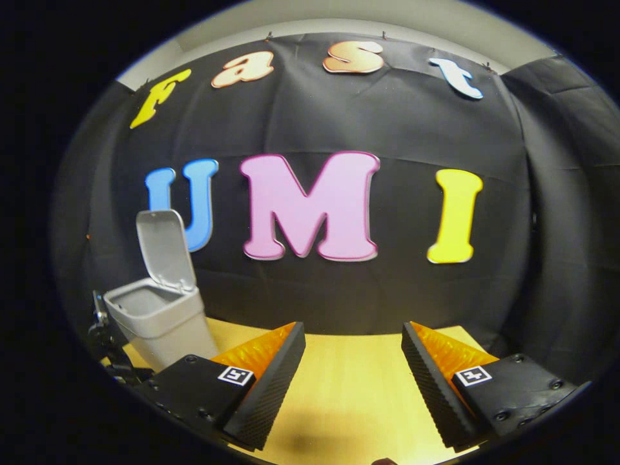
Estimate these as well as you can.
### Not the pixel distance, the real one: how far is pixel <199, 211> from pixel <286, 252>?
300 millimetres

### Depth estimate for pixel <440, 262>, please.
482 millimetres

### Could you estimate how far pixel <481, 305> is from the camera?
483 millimetres

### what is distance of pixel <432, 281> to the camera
497 millimetres

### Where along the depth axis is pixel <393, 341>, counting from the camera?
536 millimetres

